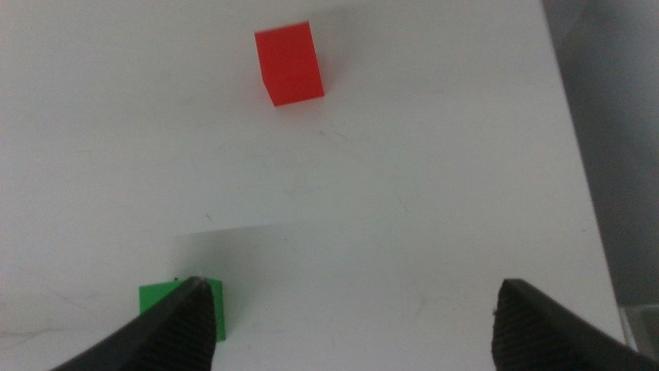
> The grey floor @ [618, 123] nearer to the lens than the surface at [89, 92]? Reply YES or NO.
NO
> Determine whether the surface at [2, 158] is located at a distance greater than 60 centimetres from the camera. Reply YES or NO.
NO
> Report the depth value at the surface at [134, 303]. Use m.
about 0.41 metres
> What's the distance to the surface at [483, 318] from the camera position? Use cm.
about 39 centimetres
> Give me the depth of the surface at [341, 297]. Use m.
about 0.40 metres
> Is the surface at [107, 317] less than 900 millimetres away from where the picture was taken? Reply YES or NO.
YES
